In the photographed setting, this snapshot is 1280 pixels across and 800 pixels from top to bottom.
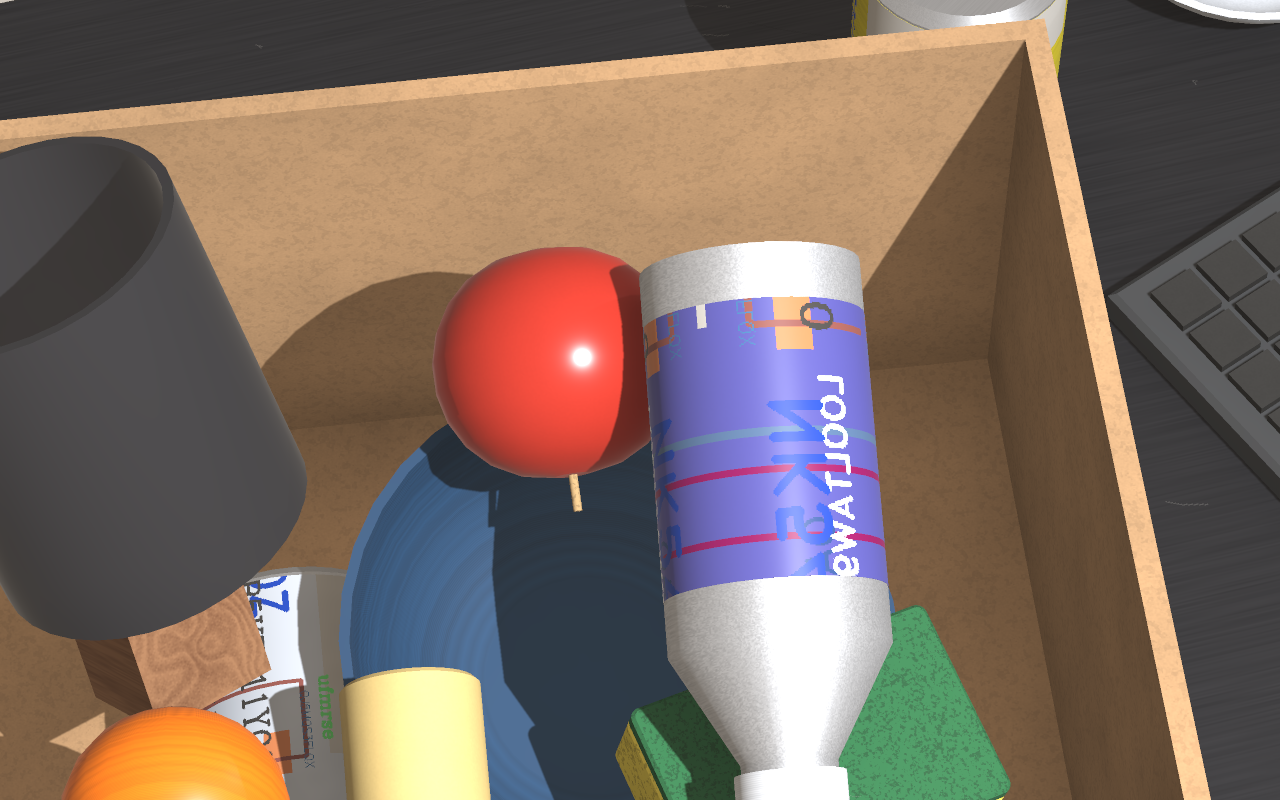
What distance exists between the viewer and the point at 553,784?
1146mm

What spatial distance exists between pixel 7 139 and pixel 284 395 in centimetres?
16.0

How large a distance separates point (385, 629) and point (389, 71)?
0.27 metres

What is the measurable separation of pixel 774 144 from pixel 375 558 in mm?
168

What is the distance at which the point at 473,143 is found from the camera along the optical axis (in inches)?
44.84

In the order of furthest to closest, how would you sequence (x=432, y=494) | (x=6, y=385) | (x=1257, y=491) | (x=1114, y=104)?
(x=1114, y=104)
(x=1257, y=491)
(x=432, y=494)
(x=6, y=385)

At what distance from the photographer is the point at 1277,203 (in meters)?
1.29

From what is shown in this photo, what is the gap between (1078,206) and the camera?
43.15 inches

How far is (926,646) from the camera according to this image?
110.4 centimetres

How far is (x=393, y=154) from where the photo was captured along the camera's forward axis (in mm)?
1139

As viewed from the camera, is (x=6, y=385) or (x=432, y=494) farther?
(x=432, y=494)

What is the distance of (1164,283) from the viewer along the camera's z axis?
4.166 feet

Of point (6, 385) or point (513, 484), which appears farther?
point (513, 484)

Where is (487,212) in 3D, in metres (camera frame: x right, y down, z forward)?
(-0.045, -0.055, 1.169)

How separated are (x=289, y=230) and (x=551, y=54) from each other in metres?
0.20

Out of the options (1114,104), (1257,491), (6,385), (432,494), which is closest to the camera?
(6,385)

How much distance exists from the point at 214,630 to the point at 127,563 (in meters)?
0.05

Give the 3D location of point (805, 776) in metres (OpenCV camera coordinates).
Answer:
(0.043, 0.098, 1.035)

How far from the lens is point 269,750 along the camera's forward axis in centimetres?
111.4

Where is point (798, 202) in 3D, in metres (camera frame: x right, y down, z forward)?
(0.047, -0.059, 1.183)

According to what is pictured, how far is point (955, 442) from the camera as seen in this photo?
1.25 m

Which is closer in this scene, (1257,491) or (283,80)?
(1257,491)

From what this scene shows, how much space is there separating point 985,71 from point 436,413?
0.23 m
